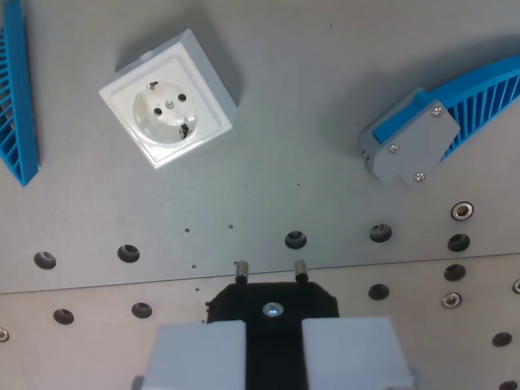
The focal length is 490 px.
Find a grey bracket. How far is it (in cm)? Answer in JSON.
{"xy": [423, 140], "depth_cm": 32.9}
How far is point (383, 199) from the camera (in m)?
0.396
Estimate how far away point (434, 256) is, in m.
0.424
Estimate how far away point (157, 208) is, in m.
0.394
